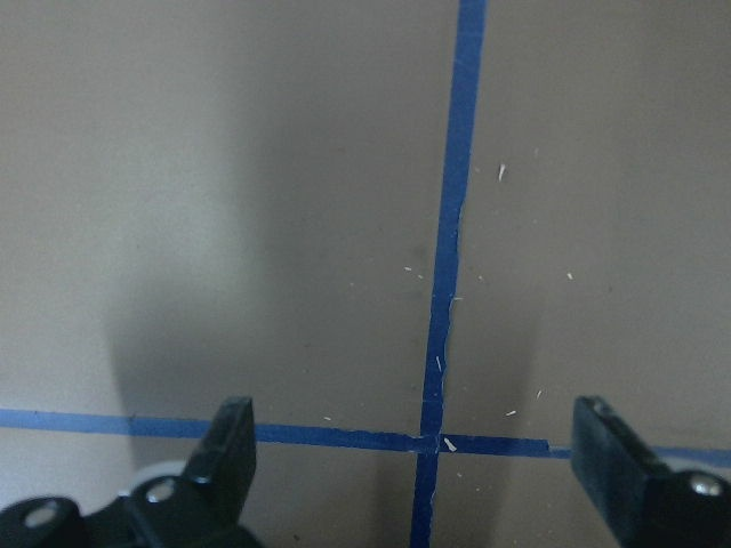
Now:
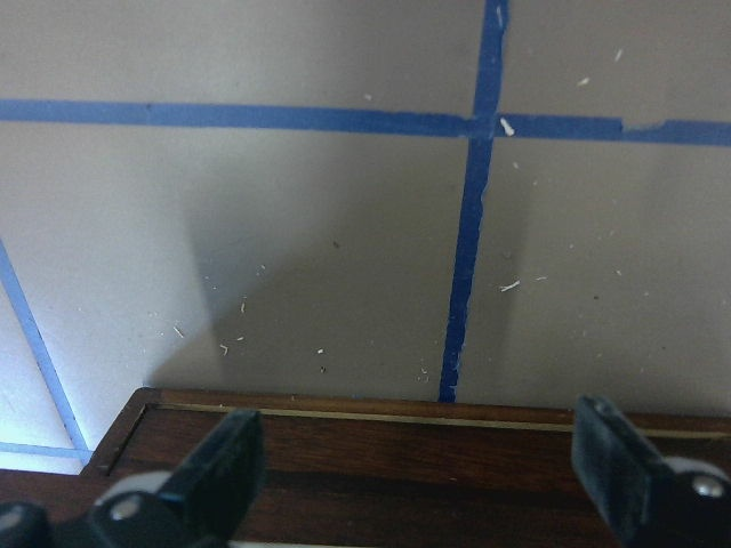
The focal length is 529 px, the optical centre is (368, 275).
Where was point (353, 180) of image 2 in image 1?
[313, 484]
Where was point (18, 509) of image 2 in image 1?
on the gripper
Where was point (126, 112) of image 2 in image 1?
[106, 424]
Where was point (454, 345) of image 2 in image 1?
out of view
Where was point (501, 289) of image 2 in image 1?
out of view
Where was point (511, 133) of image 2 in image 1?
[453, 449]
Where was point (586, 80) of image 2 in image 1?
[514, 412]
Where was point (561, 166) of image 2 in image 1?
[499, 476]
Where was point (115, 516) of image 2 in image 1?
on the gripper
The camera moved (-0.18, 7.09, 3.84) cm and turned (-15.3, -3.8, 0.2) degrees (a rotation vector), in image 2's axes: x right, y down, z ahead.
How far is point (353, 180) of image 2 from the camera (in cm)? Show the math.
In image 1: (313, 484)
Lens distortion: small
Without the rotation = (313, 484) rotated by (15.3, 3.8, -0.2) degrees = (351, 333)
Disparity in y = 333 - 180 = 153 px
Pixels from centre = 333 - 275 = 58 px
Depth = (focal length * move down - pixels from centre * move ahead) / disparity = (529 * 7.09 - 58 * 3.84) / 153 = (3750.61 - 222.72) / 153 = 3527.89 / 153 = 23.1 cm
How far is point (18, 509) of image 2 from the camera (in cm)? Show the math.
In image 1: it moves with the camera, so can't triangulate
Estimated depth: about 8.9 cm
